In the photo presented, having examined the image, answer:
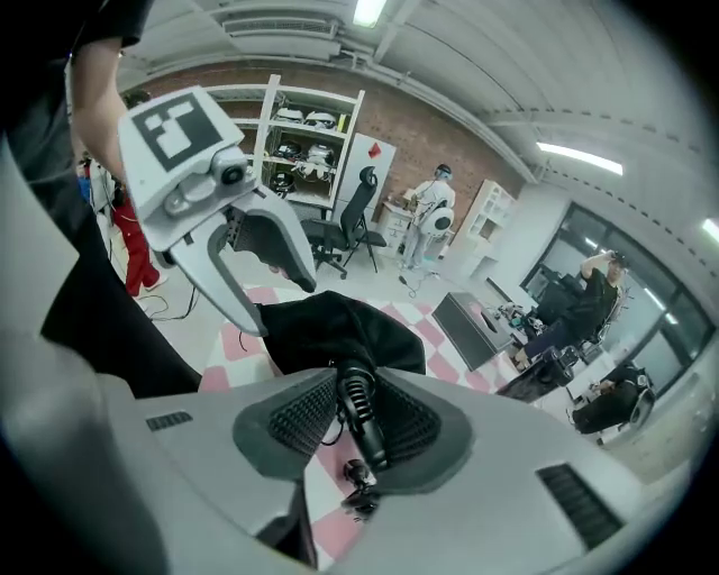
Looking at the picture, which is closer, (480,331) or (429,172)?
(480,331)

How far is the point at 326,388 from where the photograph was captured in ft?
0.296

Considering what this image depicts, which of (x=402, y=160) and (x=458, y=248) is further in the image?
(x=458, y=248)

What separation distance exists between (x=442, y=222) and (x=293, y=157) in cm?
190.6

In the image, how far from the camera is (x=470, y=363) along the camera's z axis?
0.364 meters

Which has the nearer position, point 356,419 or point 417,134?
point 356,419

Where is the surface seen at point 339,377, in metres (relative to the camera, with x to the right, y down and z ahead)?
(-0.012, 0.062, 0.105)

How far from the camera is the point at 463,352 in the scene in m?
0.387

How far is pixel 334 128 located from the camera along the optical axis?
1.580 m

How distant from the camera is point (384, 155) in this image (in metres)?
1.776

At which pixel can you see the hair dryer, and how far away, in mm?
[361, 422], 85 mm

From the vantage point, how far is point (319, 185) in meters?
2.053

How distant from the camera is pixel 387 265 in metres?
2.506

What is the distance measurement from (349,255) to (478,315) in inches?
74.80

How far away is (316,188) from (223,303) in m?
2.433

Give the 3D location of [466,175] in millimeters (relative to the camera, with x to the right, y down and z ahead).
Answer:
(1982, -1987, 2443)

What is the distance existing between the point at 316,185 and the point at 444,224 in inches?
66.66

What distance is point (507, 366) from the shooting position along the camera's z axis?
398mm
